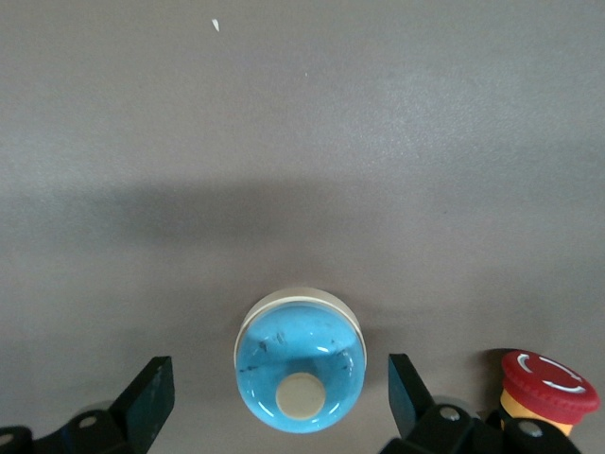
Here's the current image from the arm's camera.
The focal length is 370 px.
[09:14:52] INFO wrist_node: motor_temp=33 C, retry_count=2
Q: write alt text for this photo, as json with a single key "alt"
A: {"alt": "a round blue object with a cream rim and a red-topped button on a plain grey surface, with black gripper fingers at the bottom edge"}
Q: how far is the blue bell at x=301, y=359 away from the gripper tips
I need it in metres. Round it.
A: 0.02 m from the fingertips.
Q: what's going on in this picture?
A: two black gripper fingers reach in from the bottom over a grey surface, with a shiny blue object between them and a red button on a yellow base to the right.
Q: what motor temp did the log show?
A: 33 c
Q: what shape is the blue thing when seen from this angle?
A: round, like a circle
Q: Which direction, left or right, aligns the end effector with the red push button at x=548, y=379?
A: My answer: right.
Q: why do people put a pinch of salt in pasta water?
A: it seasons the pasta while it cooks so it doesn't taste bland.
